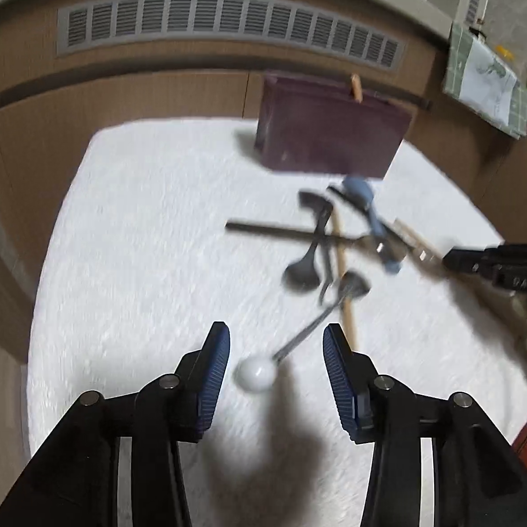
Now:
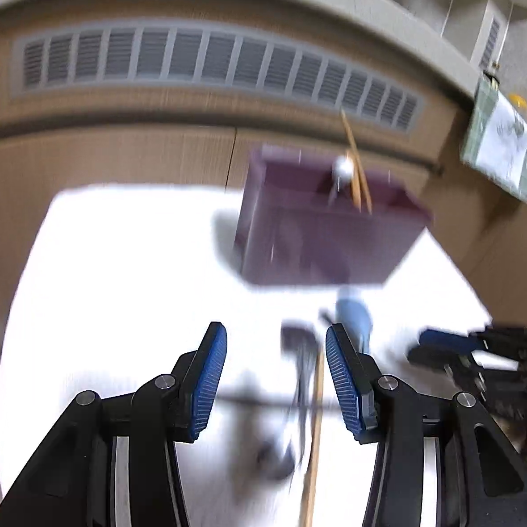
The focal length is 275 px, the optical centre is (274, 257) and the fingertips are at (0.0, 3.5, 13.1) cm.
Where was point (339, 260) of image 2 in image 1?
[341, 155]
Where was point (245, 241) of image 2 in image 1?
[263, 143]
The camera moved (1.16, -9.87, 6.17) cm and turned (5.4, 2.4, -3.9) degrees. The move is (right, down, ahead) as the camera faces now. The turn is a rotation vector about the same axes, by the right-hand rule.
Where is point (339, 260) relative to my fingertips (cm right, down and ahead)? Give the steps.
Match in image 1: (341, 155)
Lens distortion: too large to triangulate
Depth ≈ 25.4 cm
Right of the camera = (x − centre x) × depth ÷ focal length = (339 − 274) × 25.4 ÷ 275 = 6.0 cm
Down from the camera = (y − centre y) × depth ÷ focal length = (260 − 257) × 25.4 ÷ 275 = 0.3 cm
Offset = (right, down, depth) − fingertips = (6.0, 0.3, 25.4) − (0.0, 3.5, 13.1) = (6.0, -3.2, 12.3) cm
Would the fingertips close on that exact spot? no
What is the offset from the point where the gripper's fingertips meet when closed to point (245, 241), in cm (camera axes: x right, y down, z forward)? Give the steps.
Match in image 1: (263, 143)
Lens distortion: too large to triangulate
Depth ≈ 25.3 cm
Right of the camera = (x − centre x) × depth ÷ focal length = (245 − 274) × 25.3 ÷ 275 = -2.7 cm
Down from the camera = (y − centre y) × depth ÷ focal length = (241 − 257) × 25.3 ÷ 275 = -1.5 cm
Offset = (right, down, depth) − fingertips = (-2.7, -1.5, 25.3) − (0.0, 3.5, 13.1) = (-2.7, -5.0, 12.2) cm
Would the fingertips close on that exact spot? no
